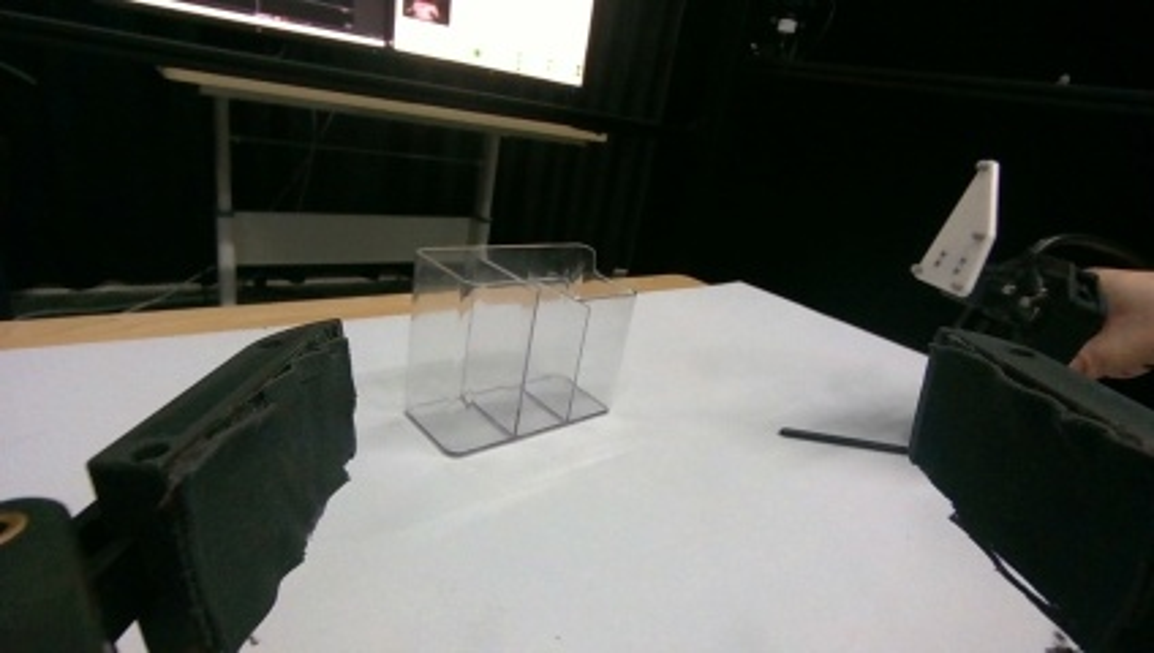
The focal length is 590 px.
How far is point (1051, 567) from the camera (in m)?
0.069
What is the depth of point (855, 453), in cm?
41.5
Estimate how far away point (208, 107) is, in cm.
180.4
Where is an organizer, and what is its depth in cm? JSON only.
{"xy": [510, 349], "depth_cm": 32.0}
